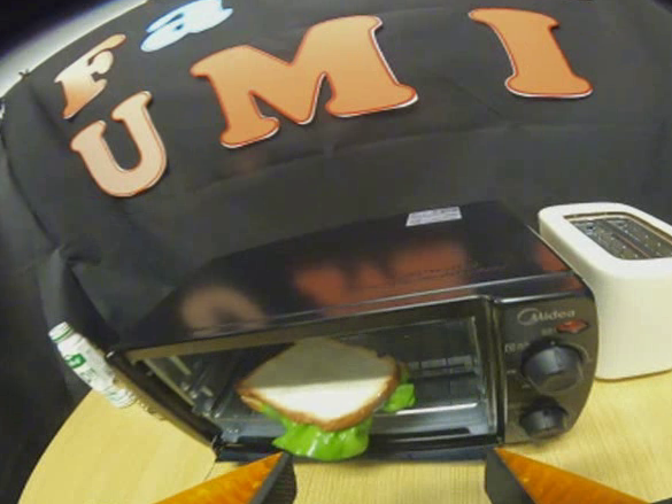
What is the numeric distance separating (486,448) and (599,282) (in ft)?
0.606

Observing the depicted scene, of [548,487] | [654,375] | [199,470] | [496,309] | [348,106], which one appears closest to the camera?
[548,487]

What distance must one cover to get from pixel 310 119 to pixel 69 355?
0.630m

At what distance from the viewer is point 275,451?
1.080ft

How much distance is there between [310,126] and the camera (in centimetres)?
61.8

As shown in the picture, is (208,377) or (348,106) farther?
(348,106)

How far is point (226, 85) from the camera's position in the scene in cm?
58.9

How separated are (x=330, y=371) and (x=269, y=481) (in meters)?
0.208

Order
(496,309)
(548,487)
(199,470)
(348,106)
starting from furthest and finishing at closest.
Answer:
(348,106) > (199,470) > (496,309) > (548,487)

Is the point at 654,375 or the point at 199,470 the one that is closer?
the point at 654,375

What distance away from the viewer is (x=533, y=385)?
7.60 inches

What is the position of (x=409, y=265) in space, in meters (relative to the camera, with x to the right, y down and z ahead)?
(0.052, 0.011, 0.265)

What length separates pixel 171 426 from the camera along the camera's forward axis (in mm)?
483

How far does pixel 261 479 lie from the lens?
4.26 inches

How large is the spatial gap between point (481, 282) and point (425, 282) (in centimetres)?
3.6

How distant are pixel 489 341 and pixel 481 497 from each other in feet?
0.557

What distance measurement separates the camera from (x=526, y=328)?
183mm

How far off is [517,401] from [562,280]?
10.5cm

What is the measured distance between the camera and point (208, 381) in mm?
373

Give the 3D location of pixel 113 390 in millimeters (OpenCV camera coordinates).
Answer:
(-440, 269, 584)

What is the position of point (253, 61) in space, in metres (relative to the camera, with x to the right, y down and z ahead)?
(-0.149, -0.382, 0.554)

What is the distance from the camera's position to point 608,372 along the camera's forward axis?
0.872 ft

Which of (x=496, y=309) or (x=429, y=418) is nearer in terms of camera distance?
(x=496, y=309)
